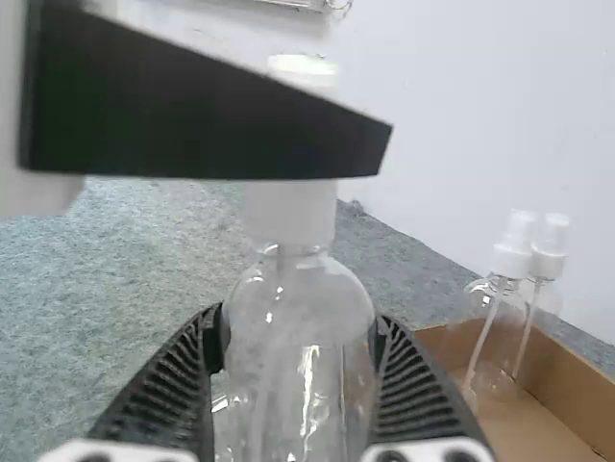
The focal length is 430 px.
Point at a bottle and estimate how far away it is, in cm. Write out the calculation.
Pixel: (298, 313)
Edges: (223, 322), (374, 320)
Apparent span = √((374 - 223)² + (322 - 320)²) = 151 px
Actual span ≈ 4.1 cm
Depth = focal length · actual span / apparent span = 430 · 4.1 / 151 = 11.7 cm
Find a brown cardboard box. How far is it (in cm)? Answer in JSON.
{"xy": [558, 419], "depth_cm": 32.8}
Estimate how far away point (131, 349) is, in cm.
33.6
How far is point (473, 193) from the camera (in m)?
0.540
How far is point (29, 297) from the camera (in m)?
0.379
